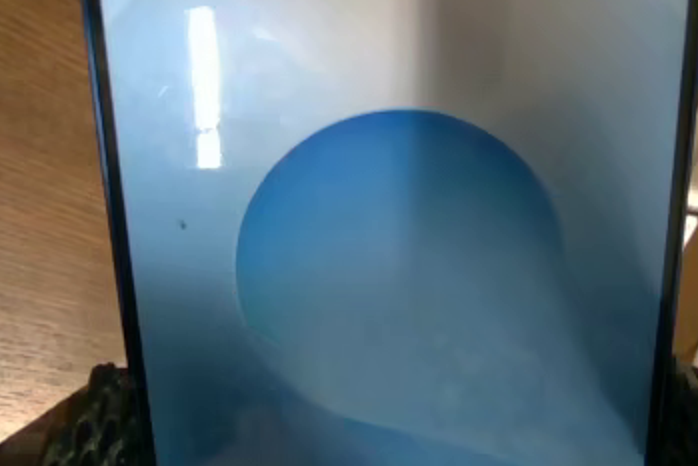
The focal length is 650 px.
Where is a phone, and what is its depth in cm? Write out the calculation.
Position in the image: (397, 45)
Opposite edges: (109, 203), (683, 203)
Apparent size = 683 − 109 = 574 px
Physical size ≈ 7.6 cm
Depth = focal length × physical size / apparent size = 650 × 7.6 / 574 = 8.6 cm
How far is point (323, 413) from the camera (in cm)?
9.2
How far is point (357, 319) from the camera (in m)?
0.089
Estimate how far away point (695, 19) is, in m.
0.082
